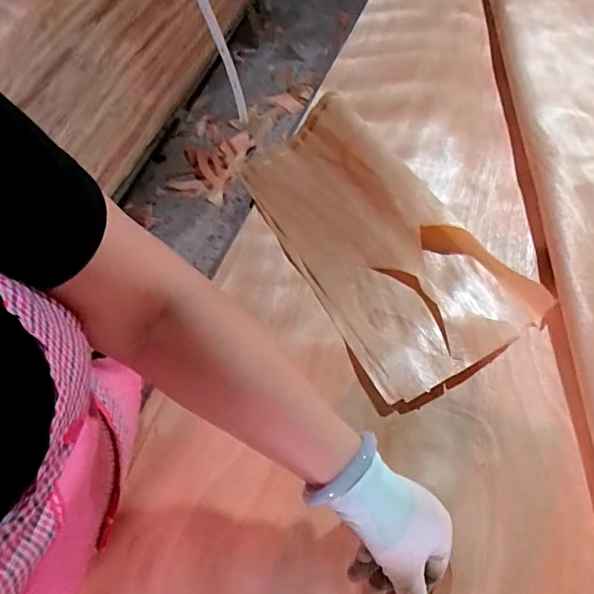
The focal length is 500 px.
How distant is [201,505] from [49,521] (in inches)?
8.17

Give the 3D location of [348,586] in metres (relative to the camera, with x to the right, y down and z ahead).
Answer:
(0.047, 0.261, 0.436)

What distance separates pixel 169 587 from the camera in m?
0.452

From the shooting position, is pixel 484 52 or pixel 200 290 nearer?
pixel 200 290

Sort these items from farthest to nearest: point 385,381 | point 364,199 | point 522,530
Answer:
point 364,199 → point 385,381 → point 522,530

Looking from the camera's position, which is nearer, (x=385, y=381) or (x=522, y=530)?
(x=522, y=530)

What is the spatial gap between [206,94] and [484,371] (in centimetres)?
183.3

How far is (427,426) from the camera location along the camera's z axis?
496mm

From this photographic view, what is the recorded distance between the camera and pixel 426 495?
0.412 m

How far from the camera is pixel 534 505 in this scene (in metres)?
0.437

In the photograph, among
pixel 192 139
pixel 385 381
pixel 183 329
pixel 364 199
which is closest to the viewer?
pixel 183 329

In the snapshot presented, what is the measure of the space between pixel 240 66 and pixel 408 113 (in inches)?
66.50

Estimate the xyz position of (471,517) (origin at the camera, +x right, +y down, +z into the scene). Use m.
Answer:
(0.165, 0.209, 0.451)

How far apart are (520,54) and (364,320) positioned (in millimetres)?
480

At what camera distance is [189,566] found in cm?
45.8

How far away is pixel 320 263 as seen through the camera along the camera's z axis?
603 millimetres

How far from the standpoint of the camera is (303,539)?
0.462 meters

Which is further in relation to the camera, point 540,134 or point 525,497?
point 540,134

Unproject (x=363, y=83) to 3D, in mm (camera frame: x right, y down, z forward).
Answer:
(105, -331, 782)

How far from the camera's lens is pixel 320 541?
45.9 cm

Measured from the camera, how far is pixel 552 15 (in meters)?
0.717

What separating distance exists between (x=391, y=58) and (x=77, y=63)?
93.0 cm

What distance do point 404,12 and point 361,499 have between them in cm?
81.1
